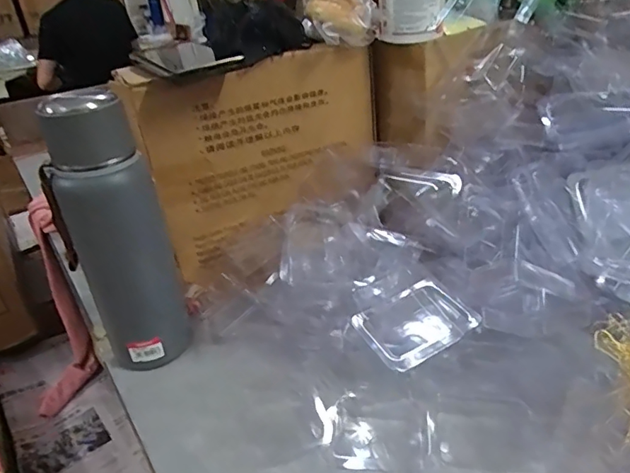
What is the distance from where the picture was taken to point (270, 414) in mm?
465

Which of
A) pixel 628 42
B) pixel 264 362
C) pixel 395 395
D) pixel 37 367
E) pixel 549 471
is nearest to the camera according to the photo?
pixel 549 471

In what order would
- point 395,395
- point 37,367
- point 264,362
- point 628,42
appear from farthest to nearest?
point 37,367
point 628,42
point 264,362
point 395,395

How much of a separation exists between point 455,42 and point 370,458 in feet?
1.47

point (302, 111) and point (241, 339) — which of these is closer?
point (241, 339)

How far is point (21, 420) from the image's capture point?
3.171 ft

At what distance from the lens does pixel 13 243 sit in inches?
61.89

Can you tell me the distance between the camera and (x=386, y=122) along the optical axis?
626 mm

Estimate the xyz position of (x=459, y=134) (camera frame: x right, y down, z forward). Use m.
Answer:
(0.155, -0.109, 0.533)

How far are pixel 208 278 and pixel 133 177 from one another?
21.0cm

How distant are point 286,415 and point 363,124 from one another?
35.6cm

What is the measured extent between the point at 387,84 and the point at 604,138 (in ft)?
0.81

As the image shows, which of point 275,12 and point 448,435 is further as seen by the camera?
point 275,12

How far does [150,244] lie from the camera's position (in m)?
0.49

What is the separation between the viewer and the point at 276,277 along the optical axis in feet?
1.74

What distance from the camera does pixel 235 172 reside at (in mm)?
579

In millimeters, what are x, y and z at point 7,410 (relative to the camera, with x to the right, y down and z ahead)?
(-599, 338, 997)

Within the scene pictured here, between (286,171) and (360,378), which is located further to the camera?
(286,171)

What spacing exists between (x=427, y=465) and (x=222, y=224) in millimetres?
346

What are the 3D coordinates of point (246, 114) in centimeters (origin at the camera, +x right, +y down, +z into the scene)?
(-7.5, -13.4, 55.3)

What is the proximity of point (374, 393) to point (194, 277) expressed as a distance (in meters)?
0.27

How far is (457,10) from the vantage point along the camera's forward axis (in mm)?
569

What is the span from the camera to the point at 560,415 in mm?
414
